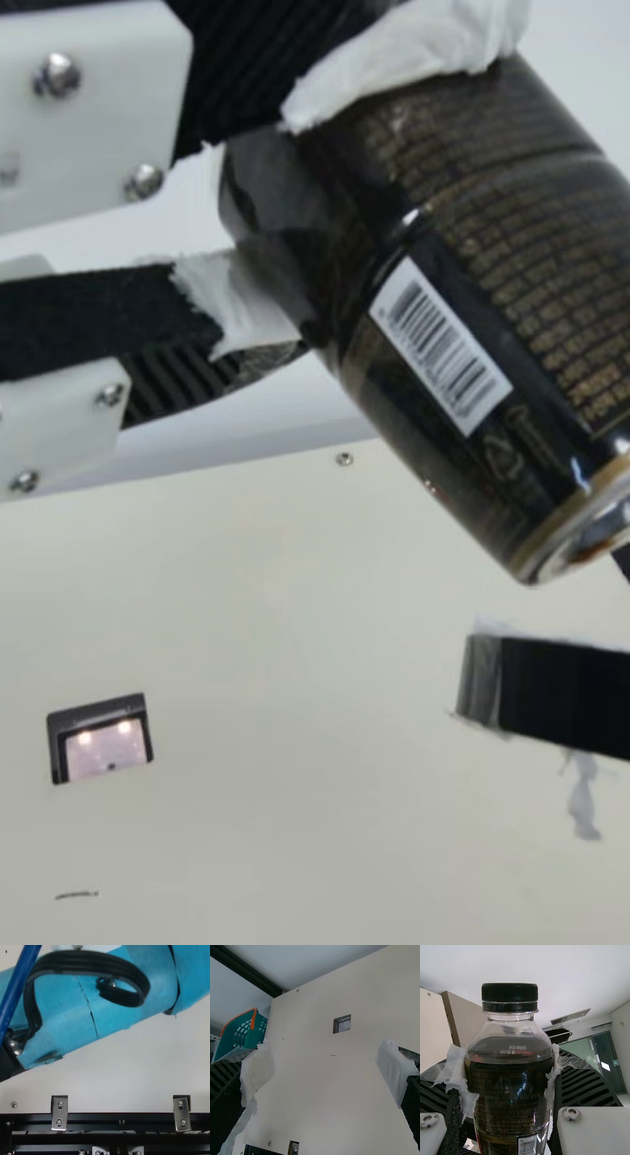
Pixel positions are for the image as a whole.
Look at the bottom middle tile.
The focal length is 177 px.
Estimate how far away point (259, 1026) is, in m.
0.763
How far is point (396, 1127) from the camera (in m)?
0.367
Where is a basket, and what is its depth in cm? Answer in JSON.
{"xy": [229, 1041], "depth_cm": 85.7}
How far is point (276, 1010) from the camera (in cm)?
76.1
